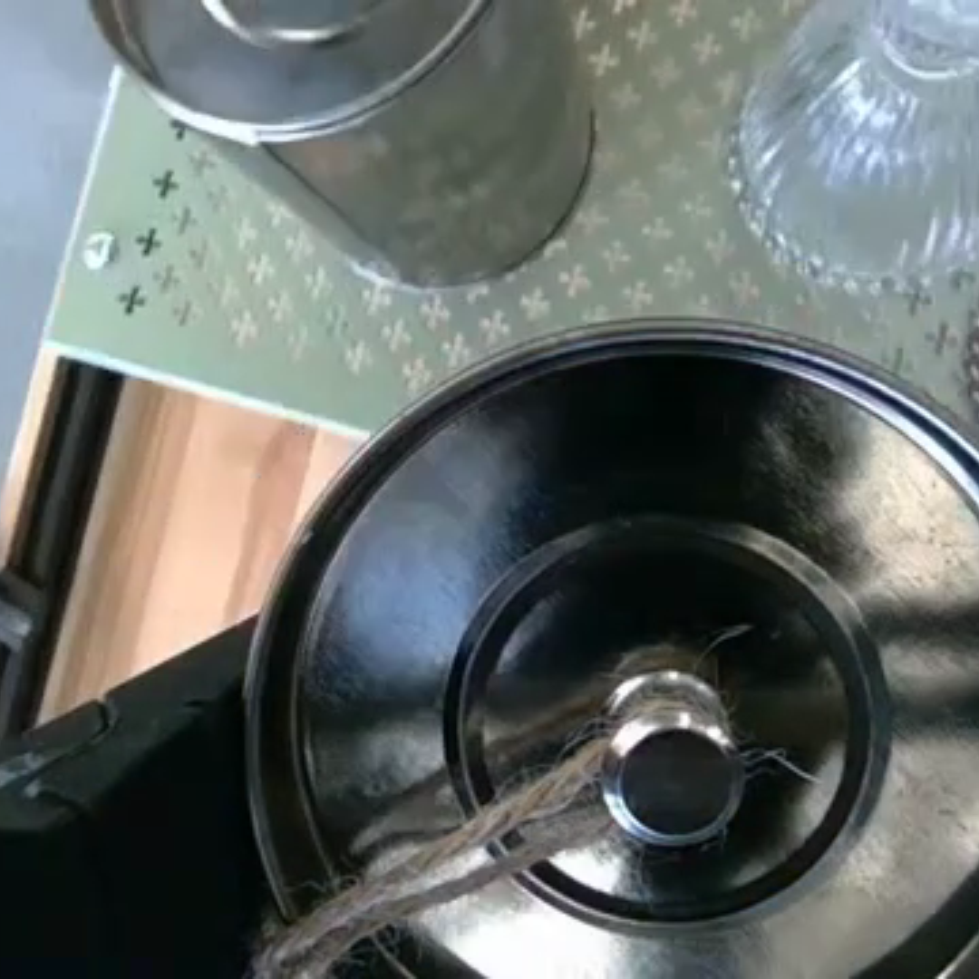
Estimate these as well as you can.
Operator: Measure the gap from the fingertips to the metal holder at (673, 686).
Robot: 3.0 centimetres.
